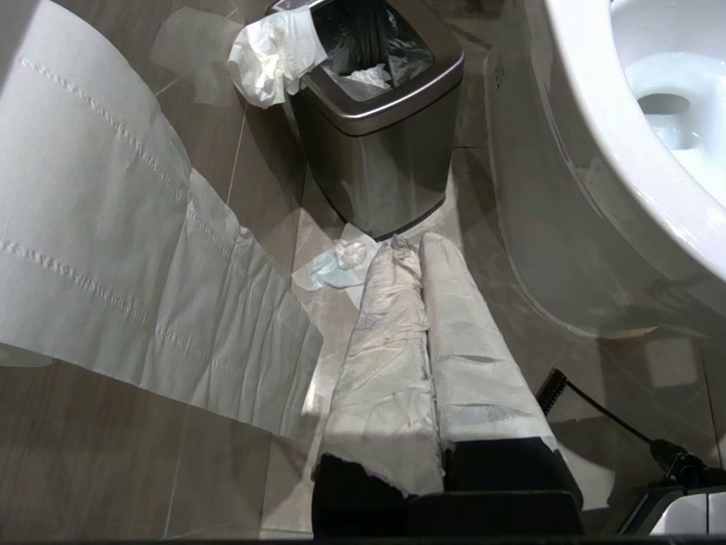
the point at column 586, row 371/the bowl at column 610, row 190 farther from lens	The point at column 586, row 371.
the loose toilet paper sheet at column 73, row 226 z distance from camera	6 inches.
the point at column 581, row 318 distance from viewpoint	26 inches.
